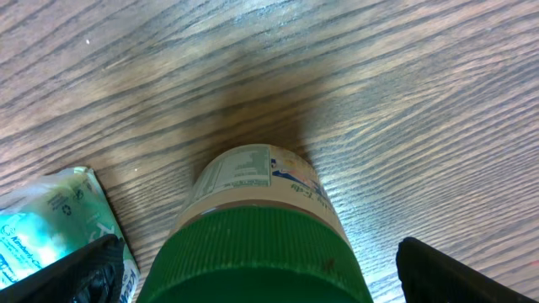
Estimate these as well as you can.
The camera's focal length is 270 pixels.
(1) If the green packet seen at x=56, y=215 and the green-lidded jar seen at x=257, y=248 were accidentally swapped, on which side of the green-lidded jar seen at x=257, y=248 would the green packet seen at x=56, y=215 then be, right or left?
Solution: right
(2) To swap the places of the green-lidded jar seen at x=257, y=248 and the green packet seen at x=56, y=215, which way in the image must the green packet seen at x=56, y=215 move, left or right?
Solution: right
(3) Assuming they are the same real size, which would fill more of this camera's frame, the green packet seen at x=56, y=215 or the green-lidded jar seen at x=257, y=248?
Solution: the green-lidded jar
